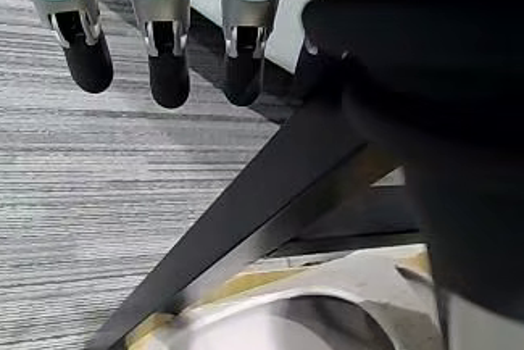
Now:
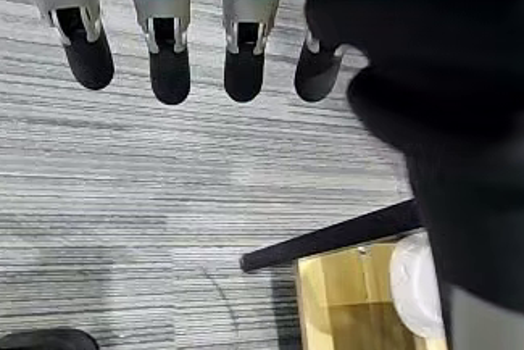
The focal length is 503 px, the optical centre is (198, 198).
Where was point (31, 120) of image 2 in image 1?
out of view
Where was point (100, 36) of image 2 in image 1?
on the gripper
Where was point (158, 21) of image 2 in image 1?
on the gripper
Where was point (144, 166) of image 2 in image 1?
out of view
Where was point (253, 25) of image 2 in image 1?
on the gripper
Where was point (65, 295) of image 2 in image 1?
out of view
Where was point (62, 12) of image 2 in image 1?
on the gripper
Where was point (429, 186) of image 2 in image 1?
on the gripper
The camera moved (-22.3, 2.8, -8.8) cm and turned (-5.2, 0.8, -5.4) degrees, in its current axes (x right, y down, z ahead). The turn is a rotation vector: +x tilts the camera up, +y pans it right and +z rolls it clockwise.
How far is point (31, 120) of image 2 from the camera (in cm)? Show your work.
Same point in image 1: out of view, so can't triangulate
Depth by eye ≈ 65.3 cm
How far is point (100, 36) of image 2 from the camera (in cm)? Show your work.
Same point in image 1: it moves with the camera, so can't triangulate
Depth by eye ≈ 16.5 cm
